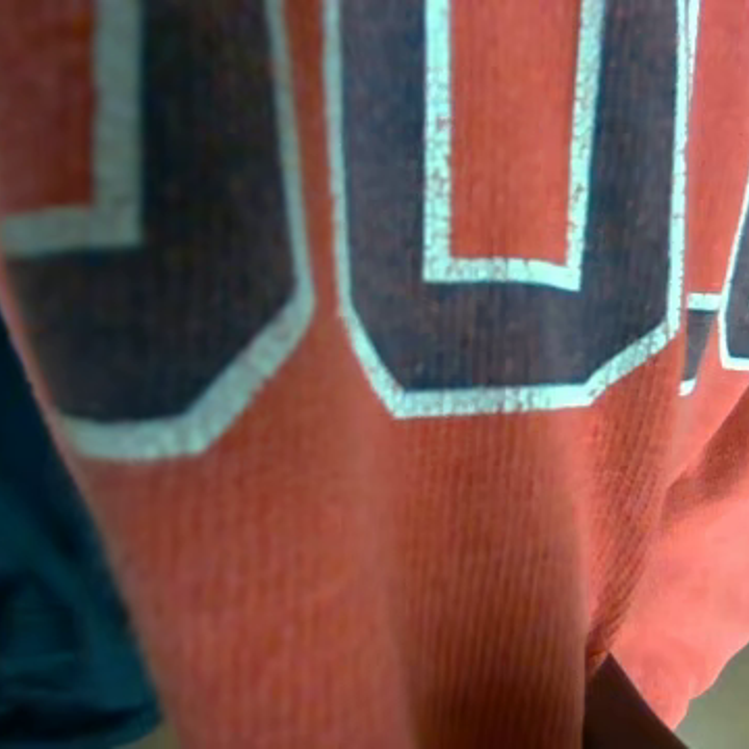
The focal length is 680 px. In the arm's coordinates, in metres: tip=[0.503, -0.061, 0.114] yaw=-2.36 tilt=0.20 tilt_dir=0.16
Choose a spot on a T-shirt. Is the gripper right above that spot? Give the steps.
T-shirt: pixel (410, 259)
Spot straight below the gripper: (534, 360)
Gap right in the picture: about -0.003 m
Gap up in the picture: about 0.054 m
Picture right, in the arm's axes = (cos(yaw), sin(yaw)) = (cos(-2.36), sin(-2.36)) = (-0.710, -0.704)
Picture up, in the arm's axes = (-sin(yaw), cos(yaw)) = (0.704, -0.710)
Move = gap right * picture right + gap up * picture up = -0.003 * (-0.710, -0.704) + 0.054 * (0.704, -0.710) = (0.040, -0.036) m
Goal = tip + move = (0.503, -0.061) + (0.040, -0.036) = (0.543, -0.097) m
Distance to move = sqrt(0.040^2 + (-0.036)^2) = 0.054 m
Lined up (within 0.02 m)? 0.054 >= 0.02, so no
